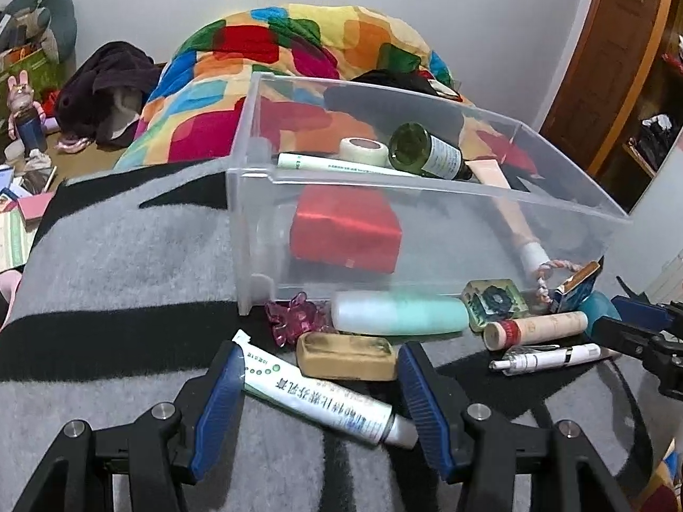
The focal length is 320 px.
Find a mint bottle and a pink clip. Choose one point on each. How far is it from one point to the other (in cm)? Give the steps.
Mint bottle: at (402, 314), depth ~ 14.5 cm
Pink clip: at (294, 316), depth ~ 14.2 cm
Difference across the image ~ 4.9 cm
Depth difference = 14.5 - 14.2 = 0.3 cm
Straight-line distance = sqrt(difference across the image**2 + depth difference**2) = sqrt(4.9**2 + 0.3**2) = 4.9 cm
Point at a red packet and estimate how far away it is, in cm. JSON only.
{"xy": [346, 232], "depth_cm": 12.6}
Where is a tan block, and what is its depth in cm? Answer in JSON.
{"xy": [349, 350], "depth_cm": 12.0}
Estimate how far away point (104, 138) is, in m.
0.669
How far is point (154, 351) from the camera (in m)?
0.127
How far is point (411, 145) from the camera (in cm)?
22.5
